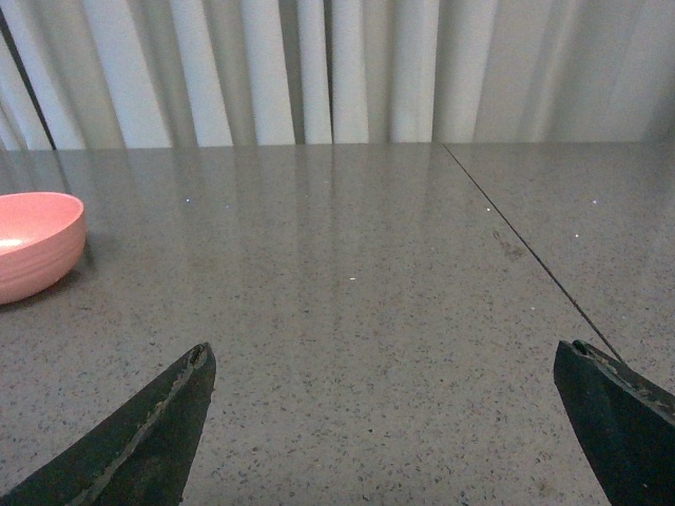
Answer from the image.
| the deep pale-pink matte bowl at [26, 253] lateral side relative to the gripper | left |
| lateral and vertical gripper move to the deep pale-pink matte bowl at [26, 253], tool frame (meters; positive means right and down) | -0.233, 0.078 |
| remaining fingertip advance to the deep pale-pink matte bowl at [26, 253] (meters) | 0.185 |
